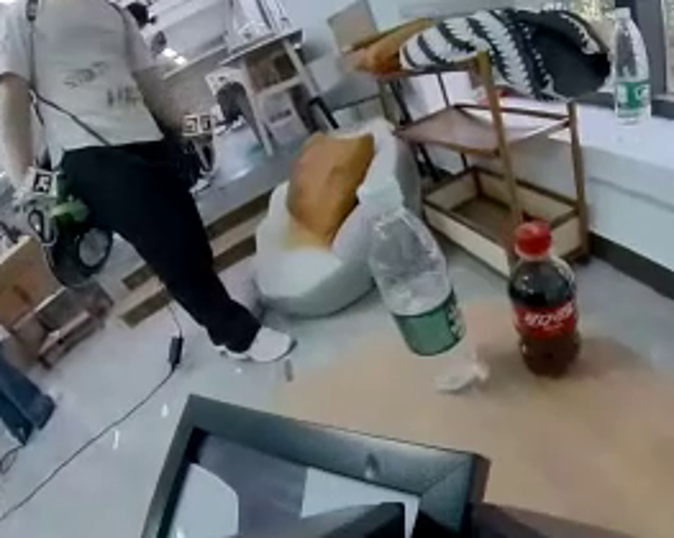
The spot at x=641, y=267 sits 865 millimetres from the camera.
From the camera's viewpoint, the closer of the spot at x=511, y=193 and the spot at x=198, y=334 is the spot at x=511, y=193.
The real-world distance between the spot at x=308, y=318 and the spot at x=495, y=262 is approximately 741 millimetres.
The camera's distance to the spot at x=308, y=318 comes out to 1514 millimetres.
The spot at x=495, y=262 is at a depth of 1135 millimetres.
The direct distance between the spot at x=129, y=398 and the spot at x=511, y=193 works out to 1786 millimetres.
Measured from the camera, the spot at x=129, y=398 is 1709 millimetres away.
